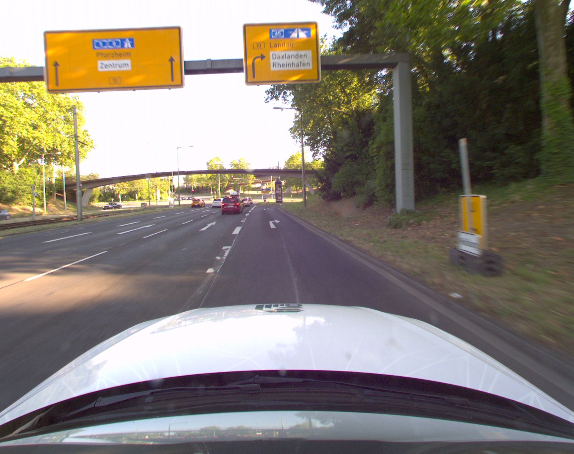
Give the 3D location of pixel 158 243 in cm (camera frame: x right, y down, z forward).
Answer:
(-454, 56, 1005)

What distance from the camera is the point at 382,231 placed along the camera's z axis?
9692mm

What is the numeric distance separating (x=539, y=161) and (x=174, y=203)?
148ft

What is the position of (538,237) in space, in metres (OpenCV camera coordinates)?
(4.84, 0.17, 5.85)

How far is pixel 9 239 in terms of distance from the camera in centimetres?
1267

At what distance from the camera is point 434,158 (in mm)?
11155

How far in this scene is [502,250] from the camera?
5824 mm

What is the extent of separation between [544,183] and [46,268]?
41.5ft

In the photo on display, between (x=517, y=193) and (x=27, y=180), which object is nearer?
(x=517, y=193)

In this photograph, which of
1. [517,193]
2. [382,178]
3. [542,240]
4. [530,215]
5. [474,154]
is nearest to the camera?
[542,240]

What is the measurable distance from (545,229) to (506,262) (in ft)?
6.08

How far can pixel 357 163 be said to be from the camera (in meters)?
19.0

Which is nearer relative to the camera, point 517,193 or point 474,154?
point 517,193

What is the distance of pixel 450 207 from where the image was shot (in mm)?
9732

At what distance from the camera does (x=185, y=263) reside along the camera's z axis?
692cm

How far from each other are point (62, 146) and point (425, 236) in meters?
57.9

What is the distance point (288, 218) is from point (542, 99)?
13841 millimetres

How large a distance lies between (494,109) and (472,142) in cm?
134

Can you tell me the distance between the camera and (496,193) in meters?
8.71

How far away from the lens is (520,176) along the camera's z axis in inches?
378

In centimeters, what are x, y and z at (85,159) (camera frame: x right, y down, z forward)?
(-4157, -1367, 5636)

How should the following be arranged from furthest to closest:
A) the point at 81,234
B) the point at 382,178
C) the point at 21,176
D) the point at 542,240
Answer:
the point at 21,176 > the point at 81,234 > the point at 382,178 > the point at 542,240

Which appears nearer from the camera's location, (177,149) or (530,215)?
(530,215)
